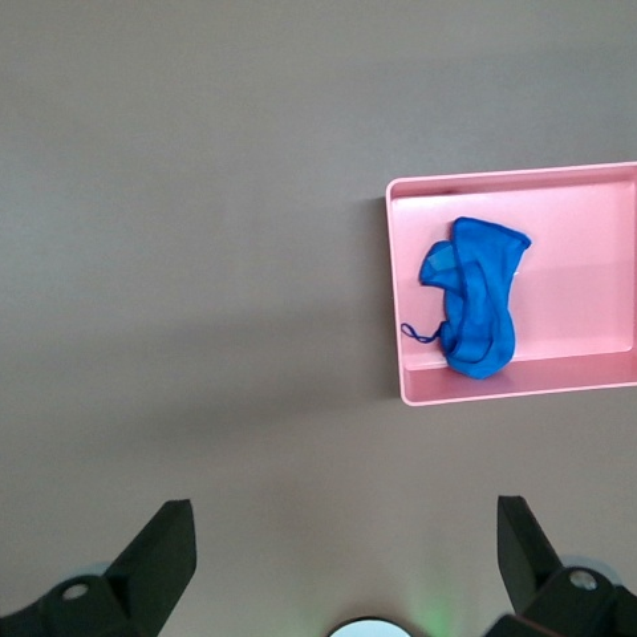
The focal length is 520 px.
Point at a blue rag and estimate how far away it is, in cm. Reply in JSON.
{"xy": [473, 266], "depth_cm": 60.2}
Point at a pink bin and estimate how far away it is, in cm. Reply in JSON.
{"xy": [599, 299], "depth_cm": 64.5}
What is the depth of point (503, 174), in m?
0.517
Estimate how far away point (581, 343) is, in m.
0.655
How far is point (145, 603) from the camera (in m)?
0.119
